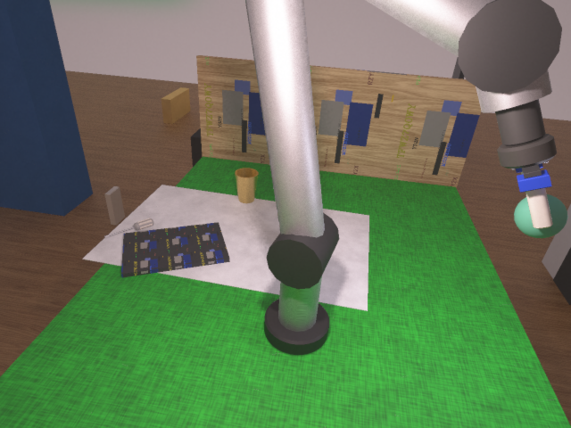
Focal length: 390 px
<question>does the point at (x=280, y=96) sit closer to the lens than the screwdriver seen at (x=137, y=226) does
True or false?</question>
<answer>True</answer>
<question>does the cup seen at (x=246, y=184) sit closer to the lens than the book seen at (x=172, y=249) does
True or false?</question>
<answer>False</answer>
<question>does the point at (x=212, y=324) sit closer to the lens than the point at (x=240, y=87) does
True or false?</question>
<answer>True</answer>
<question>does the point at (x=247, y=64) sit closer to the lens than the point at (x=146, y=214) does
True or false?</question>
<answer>False</answer>
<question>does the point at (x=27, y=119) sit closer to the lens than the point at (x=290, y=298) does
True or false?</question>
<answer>False</answer>
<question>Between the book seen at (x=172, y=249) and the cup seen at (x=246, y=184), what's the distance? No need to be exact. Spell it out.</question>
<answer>Thirty centimetres</answer>
